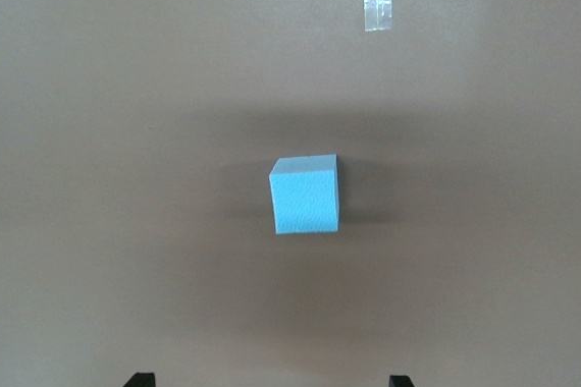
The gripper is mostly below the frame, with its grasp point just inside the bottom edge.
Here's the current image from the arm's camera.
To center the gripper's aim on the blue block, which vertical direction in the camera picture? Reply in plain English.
In the camera picture, the jaws need to travel toward the blue block by going up.
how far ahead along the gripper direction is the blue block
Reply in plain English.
The gripper's remaining advance to be level with the blue block is 20.2 centimetres.
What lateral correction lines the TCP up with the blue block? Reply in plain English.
Laterally, the blue block lies away from the gripper tips by 1.7 centimetres right.
